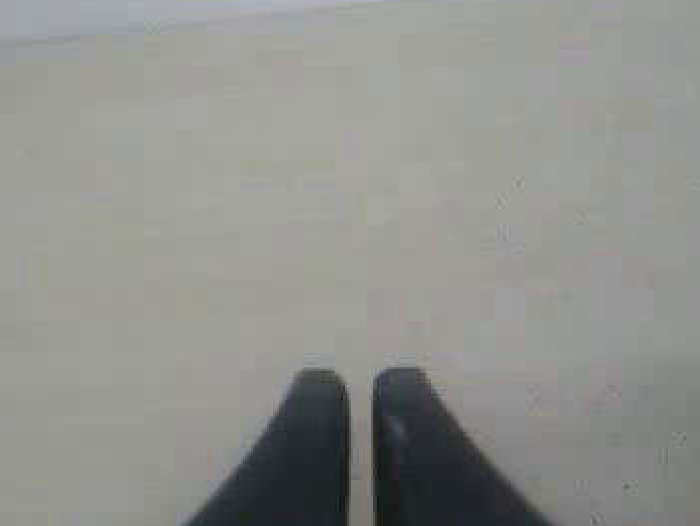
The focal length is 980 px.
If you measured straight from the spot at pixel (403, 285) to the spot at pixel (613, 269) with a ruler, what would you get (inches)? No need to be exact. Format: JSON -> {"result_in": 3}
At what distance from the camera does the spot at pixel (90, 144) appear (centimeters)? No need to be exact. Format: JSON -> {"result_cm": 53}
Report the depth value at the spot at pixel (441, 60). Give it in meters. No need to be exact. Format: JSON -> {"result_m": 0.56}
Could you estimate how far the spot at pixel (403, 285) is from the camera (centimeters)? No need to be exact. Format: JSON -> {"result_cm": 40}
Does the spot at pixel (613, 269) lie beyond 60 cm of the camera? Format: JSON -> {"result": false}
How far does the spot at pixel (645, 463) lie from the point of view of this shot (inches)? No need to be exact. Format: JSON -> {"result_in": 13}
